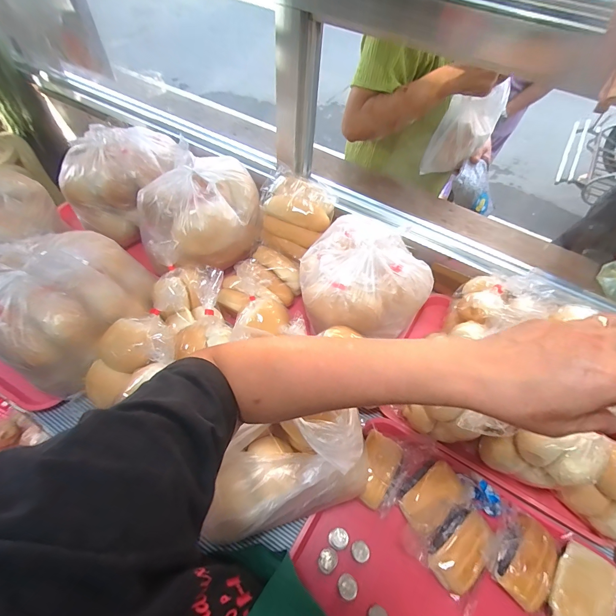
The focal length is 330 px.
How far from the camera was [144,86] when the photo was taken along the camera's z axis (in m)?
1.272

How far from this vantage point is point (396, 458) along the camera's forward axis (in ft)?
1.698

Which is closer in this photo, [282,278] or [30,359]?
[30,359]

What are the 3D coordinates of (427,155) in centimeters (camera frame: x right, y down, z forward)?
(31.5, -40.5, 88.2)

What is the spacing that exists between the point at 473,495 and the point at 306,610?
335 mm

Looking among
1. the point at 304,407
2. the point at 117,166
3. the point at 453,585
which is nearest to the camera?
the point at 304,407

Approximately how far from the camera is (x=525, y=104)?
1343 mm

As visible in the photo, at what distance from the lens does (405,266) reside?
1.829 feet

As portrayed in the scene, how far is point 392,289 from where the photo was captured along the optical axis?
539 mm

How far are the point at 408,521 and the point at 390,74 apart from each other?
86.6cm

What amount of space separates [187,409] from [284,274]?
489mm

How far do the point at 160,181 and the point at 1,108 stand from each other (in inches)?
43.78

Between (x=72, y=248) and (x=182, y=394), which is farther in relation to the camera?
(x=72, y=248)

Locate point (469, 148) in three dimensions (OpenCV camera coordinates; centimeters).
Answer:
(41.2, -40.8, 85.1)

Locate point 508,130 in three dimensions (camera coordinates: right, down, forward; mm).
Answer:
(882, -783, 1468)

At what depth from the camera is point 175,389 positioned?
23.8 centimetres

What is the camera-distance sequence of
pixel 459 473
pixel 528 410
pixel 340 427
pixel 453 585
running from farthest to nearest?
pixel 459 473 > pixel 453 585 > pixel 340 427 > pixel 528 410

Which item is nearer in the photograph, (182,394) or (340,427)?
(182,394)

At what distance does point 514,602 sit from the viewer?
44.0 cm

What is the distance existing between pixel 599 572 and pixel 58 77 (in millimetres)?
1797

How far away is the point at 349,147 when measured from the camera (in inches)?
39.07

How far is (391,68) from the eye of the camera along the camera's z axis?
2.430 ft

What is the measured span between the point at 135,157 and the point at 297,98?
35.6 centimetres
